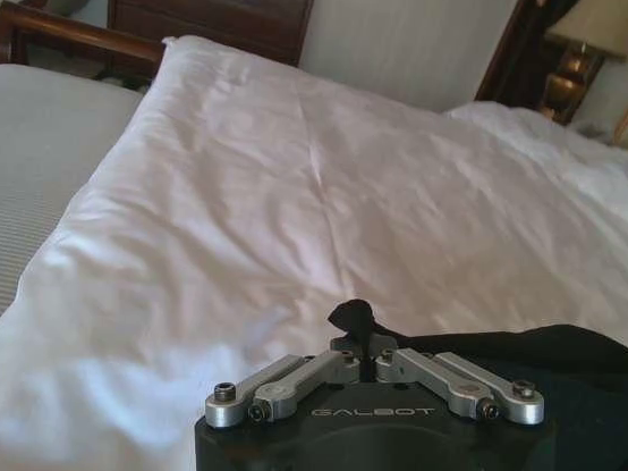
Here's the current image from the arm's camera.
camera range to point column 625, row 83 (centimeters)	227
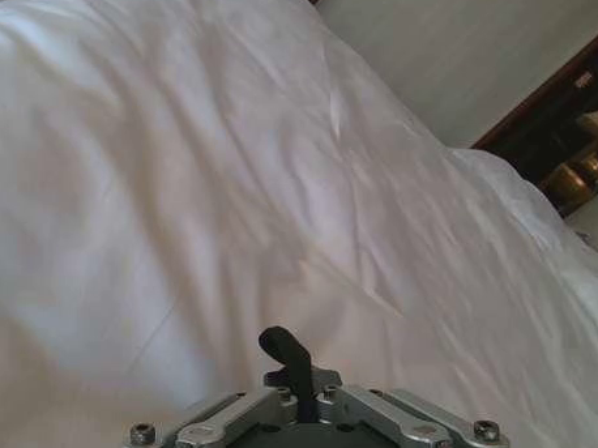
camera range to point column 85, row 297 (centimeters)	19
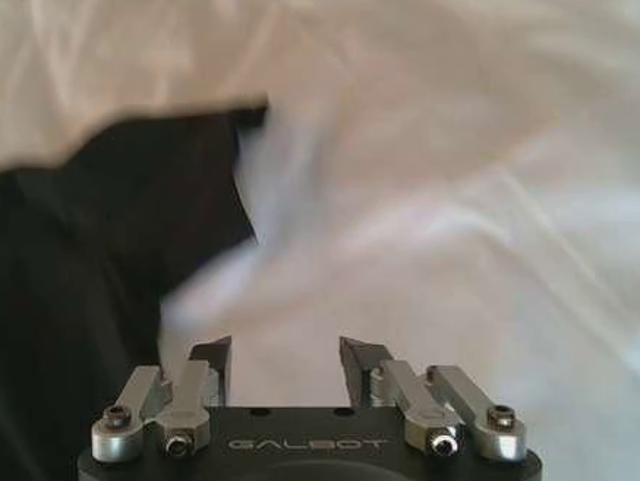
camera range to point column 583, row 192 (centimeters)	31
